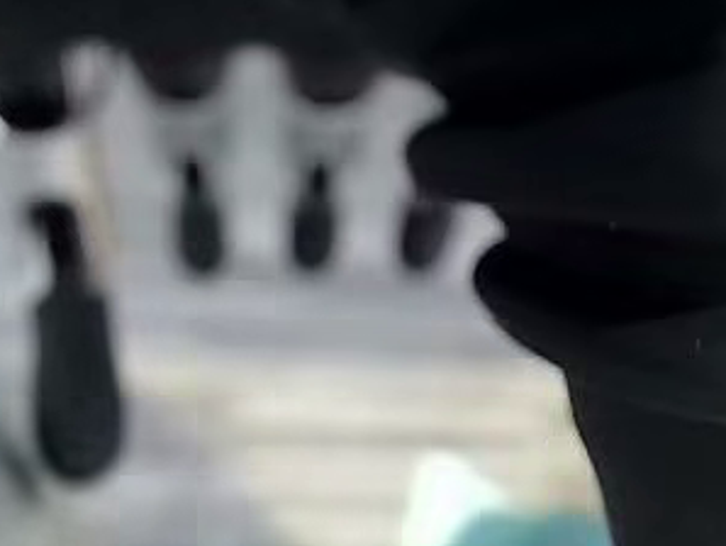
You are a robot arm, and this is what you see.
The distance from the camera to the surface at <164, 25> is 8.7cm.
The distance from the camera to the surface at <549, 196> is 6.6cm.
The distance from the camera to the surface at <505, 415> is 70.6cm.
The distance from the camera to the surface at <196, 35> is 8.9cm.
